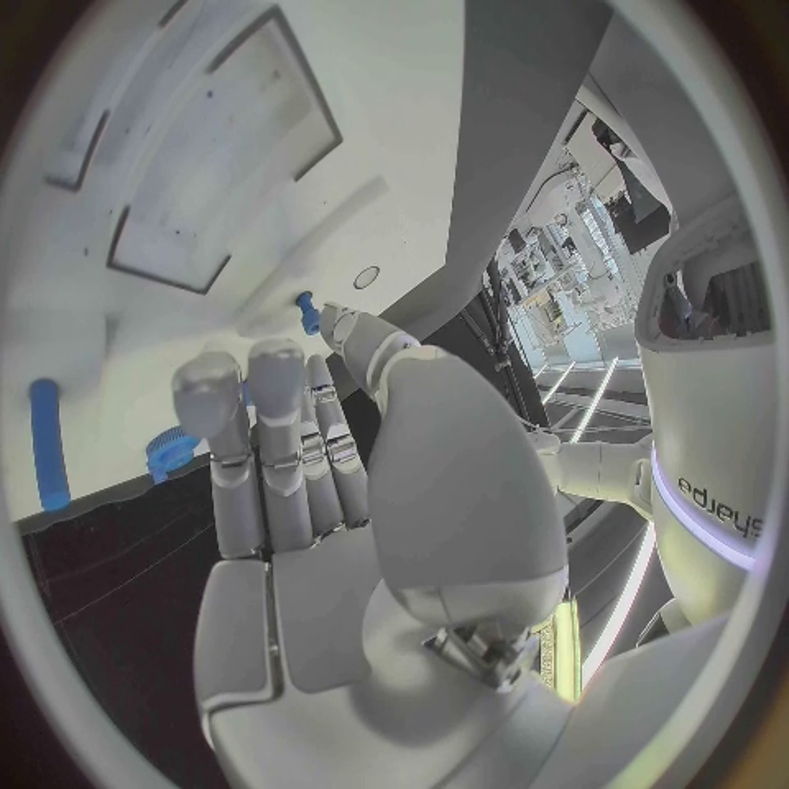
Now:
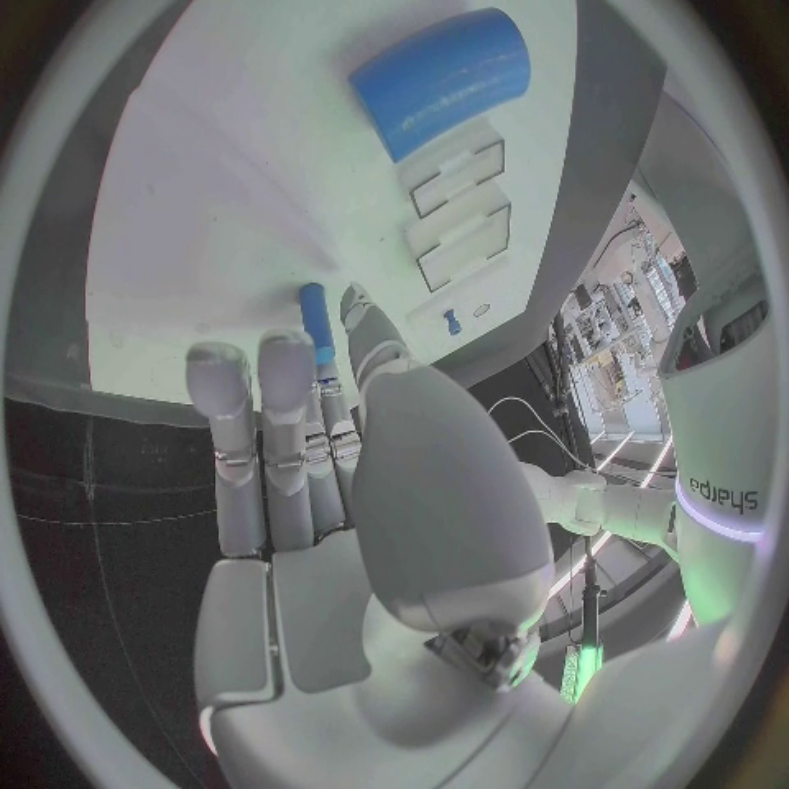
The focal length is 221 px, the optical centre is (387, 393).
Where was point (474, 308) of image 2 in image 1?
[356, 273]
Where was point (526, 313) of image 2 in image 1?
[447, 267]
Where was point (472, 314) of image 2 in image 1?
[356, 286]
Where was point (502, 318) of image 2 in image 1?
[412, 279]
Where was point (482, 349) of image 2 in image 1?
[397, 319]
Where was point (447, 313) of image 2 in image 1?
[301, 299]
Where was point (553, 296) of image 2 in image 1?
[483, 240]
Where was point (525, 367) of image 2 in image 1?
[461, 323]
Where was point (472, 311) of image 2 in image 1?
[353, 282]
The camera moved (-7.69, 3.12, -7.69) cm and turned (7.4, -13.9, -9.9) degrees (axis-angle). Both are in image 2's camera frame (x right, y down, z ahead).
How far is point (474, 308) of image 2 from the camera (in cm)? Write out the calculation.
In image 1: (356, 273)
Lens distortion: too large to triangulate
Depth by eye: about 23.7 cm
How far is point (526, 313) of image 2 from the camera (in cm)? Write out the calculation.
In image 1: (447, 267)
Lens distortion: too large to triangulate
Depth by eye: about 32.0 cm
